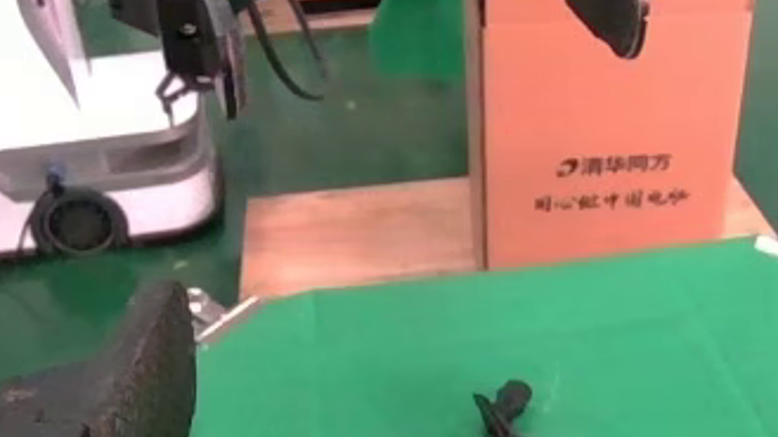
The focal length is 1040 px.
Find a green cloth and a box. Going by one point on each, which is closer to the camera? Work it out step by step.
Green cloth: pixel (675, 348), depth ≈ 85.3 cm
Box: pixel (599, 128), depth ≈ 145.6 cm
Comparison: 85.3 < 145.6
Closer: green cloth
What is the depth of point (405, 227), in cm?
201.1
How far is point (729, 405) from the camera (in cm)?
79.5
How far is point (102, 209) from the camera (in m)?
2.010
